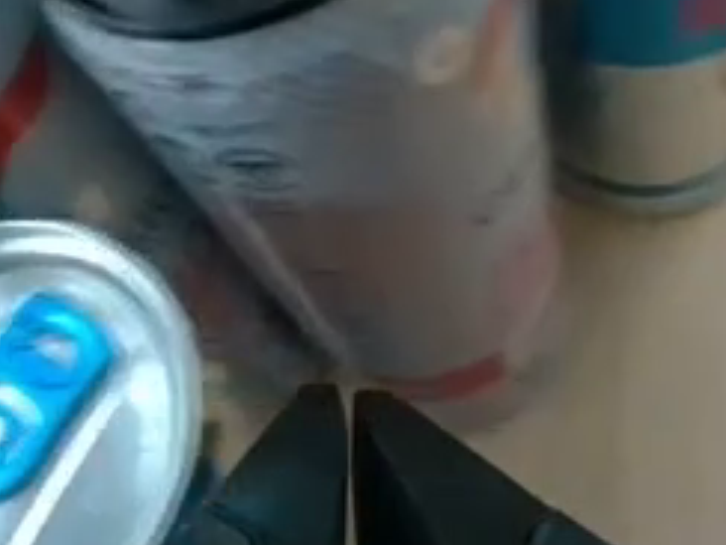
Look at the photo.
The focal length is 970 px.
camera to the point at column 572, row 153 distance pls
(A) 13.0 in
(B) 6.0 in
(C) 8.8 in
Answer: (C) 8.8 in
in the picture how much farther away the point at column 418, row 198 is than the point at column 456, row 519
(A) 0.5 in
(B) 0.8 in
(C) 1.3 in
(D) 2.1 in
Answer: (D) 2.1 in
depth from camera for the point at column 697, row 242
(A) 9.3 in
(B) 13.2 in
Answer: (A) 9.3 in
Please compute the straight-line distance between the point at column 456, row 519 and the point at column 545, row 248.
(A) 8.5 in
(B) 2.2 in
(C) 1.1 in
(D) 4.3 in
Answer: (D) 4.3 in
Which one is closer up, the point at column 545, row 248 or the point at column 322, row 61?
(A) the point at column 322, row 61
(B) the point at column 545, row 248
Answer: (A) the point at column 322, row 61
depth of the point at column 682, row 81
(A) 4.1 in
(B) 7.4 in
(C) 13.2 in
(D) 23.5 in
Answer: (B) 7.4 in
